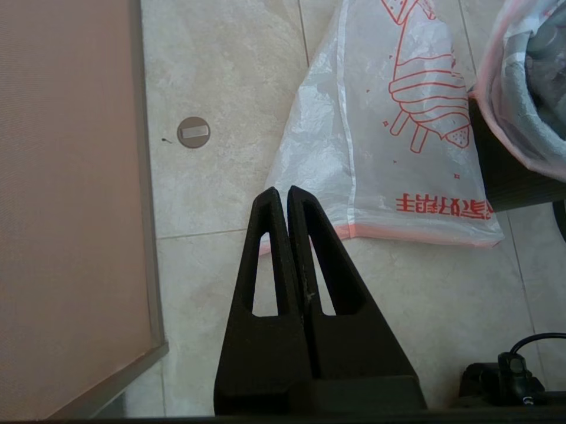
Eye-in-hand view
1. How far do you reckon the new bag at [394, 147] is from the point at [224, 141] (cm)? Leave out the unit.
29.2
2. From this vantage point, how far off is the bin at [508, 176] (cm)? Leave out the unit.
50.8
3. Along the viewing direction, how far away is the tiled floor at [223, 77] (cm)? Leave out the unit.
71.7
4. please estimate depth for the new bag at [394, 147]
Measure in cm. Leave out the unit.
57.0
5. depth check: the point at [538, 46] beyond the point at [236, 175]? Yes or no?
No.
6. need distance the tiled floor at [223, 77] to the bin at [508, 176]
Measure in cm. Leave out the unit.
49.3
